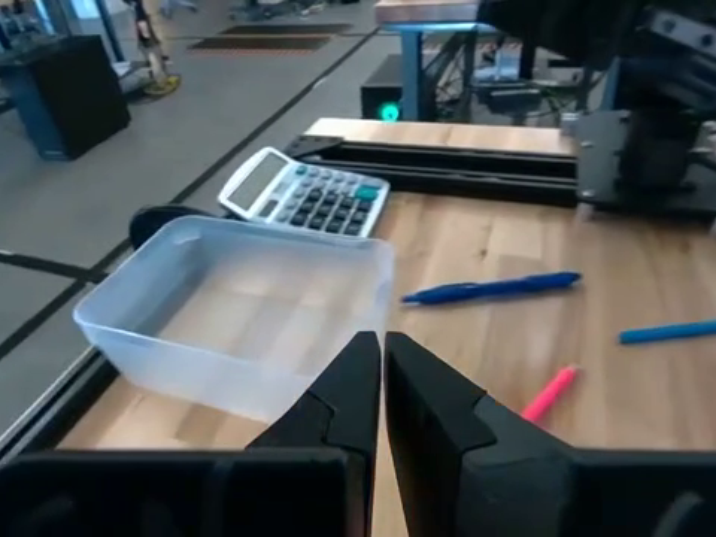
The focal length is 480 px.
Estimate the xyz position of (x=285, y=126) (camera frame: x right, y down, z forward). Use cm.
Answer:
(-44.0, -86.1, 291.6)

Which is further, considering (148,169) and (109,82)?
(109,82)

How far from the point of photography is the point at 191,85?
3.79 m

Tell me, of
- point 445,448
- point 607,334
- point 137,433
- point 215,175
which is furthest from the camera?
point 215,175

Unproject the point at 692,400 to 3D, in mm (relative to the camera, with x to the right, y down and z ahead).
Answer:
(196, 77, 285)

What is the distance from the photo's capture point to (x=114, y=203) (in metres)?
2.35

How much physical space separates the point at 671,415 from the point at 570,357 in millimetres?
62

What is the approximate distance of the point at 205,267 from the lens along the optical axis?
0.40 metres

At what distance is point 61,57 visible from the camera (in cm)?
266.3

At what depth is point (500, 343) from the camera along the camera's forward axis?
0.33m

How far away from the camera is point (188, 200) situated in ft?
7.58

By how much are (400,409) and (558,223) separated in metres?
0.40

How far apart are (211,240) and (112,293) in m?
0.10

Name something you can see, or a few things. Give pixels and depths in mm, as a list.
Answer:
- blue pen (490,288): 368 mm

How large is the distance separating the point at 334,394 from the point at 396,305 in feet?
0.99

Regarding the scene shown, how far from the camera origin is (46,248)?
209.0 centimetres

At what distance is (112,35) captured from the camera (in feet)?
11.69
